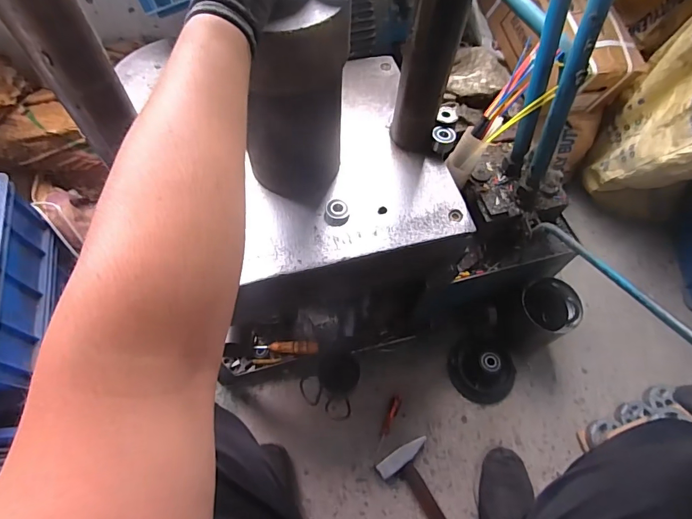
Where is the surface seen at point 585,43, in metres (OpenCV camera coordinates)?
(0.287, -0.259, 0.495)

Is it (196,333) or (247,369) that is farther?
(247,369)

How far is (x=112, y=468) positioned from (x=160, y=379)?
4.1cm

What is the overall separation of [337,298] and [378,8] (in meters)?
0.60

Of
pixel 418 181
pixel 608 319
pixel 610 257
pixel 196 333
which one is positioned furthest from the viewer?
pixel 610 257

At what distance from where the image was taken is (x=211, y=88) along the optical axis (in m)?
0.27

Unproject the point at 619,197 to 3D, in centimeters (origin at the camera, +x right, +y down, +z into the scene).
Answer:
(72.1, -16.3, 108.7)

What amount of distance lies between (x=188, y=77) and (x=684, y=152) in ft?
3.10

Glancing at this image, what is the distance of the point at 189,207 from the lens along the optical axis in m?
0.23

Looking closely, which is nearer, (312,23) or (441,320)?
(312,23)

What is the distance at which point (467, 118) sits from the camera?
76.4 cm

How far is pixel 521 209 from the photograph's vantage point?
0.71 meters

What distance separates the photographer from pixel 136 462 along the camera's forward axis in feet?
0.59

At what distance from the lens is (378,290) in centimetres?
92.0

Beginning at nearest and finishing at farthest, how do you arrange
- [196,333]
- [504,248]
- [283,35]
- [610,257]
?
[196,333], [283,35], [504,248], [610,257]

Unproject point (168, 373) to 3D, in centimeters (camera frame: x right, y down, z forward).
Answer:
(-8.7, 5.6, 20.3)

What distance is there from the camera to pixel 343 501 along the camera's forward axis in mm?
818

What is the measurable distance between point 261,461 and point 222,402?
1.482 ft

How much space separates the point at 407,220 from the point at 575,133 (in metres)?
0.72

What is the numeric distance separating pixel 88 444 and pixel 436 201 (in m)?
0.52

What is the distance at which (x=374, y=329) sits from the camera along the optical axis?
922 mm

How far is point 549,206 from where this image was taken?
28.15 inches

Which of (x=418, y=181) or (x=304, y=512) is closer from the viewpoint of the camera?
(x=418, y=181)
